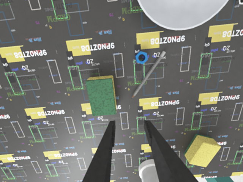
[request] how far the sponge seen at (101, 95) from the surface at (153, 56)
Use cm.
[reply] I'd say 15.6 cm.
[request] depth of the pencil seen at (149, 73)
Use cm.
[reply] Around 28.8 cm.
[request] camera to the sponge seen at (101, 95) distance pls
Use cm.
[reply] Roughly 28.0 cm.
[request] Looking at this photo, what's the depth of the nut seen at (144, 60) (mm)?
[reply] Somewhere near 273 mm.
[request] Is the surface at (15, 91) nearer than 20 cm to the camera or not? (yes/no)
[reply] no
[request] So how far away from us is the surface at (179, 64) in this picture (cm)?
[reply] The camera is 28.8 cm from the surface at (179, 64).
